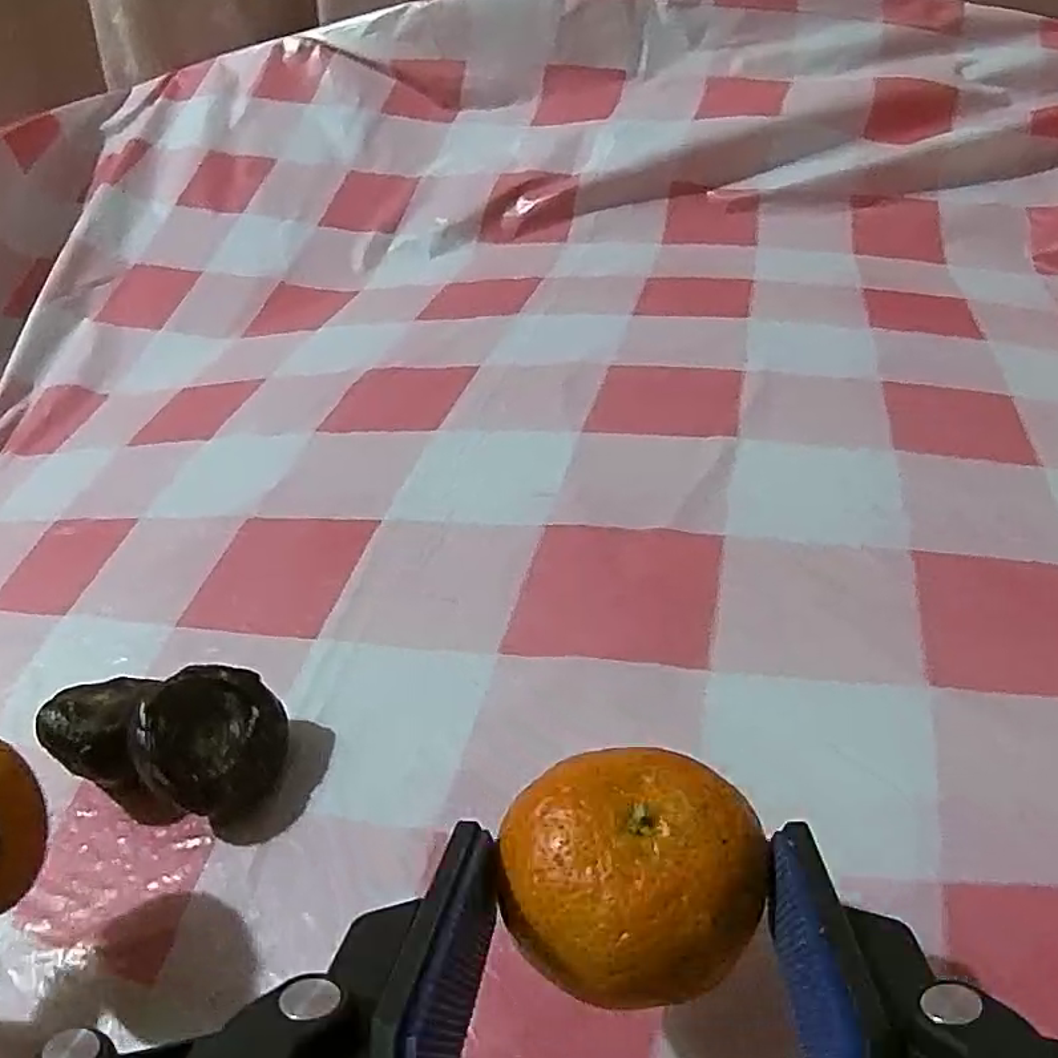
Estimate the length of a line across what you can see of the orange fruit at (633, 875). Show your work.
Physical size ≈ 3.8 cm
Edges: (633, 748), (633, 1008)
Size in the image = 1008 - 748 = 260 px
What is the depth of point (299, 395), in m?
0.334
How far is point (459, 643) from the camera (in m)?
0.219
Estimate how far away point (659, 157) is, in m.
0.437
